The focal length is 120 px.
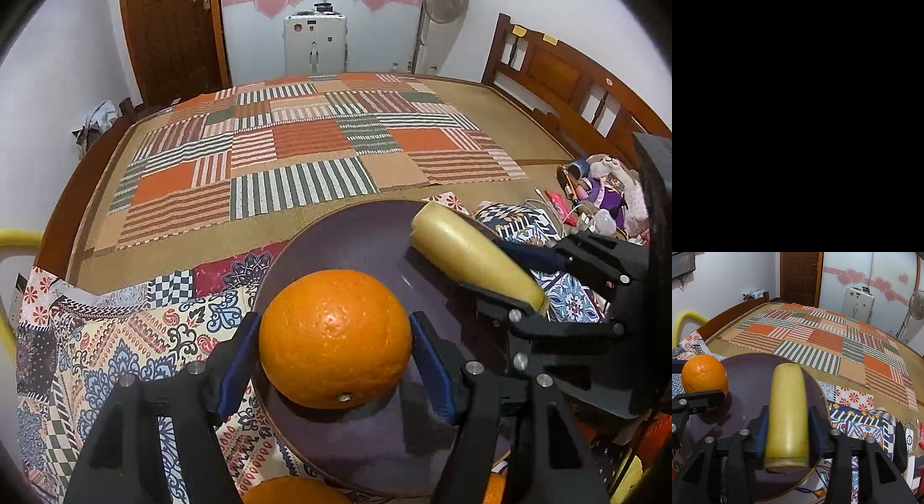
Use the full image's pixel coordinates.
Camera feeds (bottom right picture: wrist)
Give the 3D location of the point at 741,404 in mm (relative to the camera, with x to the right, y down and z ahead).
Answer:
(-70, 33, 136)

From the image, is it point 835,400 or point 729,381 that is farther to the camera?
point 835,400

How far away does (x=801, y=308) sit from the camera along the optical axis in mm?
931

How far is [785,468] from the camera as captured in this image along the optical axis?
7.2cm

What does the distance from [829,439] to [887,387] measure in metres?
0.53

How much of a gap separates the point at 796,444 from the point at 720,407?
0.362 ft

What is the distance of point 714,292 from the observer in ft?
2.82

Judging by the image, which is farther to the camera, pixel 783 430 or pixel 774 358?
pixel 774 358

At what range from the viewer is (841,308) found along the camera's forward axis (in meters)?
1.54

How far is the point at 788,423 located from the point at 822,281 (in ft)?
6.43

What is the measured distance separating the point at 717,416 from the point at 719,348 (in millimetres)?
544

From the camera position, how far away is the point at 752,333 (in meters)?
0.61

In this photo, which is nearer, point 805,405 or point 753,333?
point 805,405

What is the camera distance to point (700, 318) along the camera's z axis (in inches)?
32.90

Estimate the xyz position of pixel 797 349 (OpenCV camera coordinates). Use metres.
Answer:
(-0.003, -0.129, 0.531)

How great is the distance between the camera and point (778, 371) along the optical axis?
0.13m

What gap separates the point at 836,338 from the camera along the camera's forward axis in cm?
62.4
